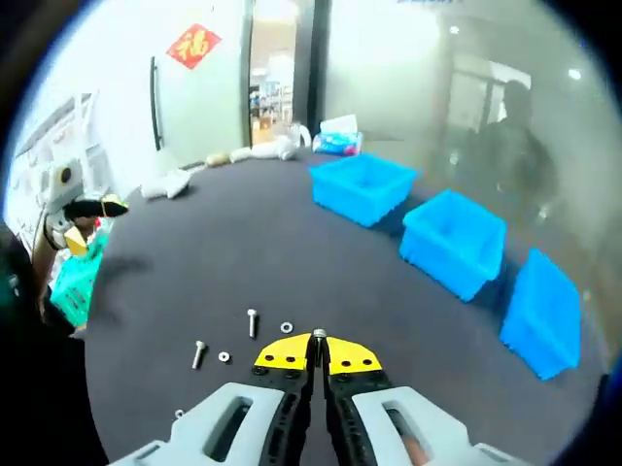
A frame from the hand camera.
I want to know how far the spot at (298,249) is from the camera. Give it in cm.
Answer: Close to 23.8 centimetres.
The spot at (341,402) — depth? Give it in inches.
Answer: About 2.1 inches from the camera.
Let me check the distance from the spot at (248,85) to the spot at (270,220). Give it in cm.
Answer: Estimated: 152.0 centimetres.
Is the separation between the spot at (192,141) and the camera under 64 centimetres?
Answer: no
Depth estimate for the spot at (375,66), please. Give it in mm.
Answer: The depth is 417 millimetres.
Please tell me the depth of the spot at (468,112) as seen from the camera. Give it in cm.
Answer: Estimated at 29.1 centimetres.
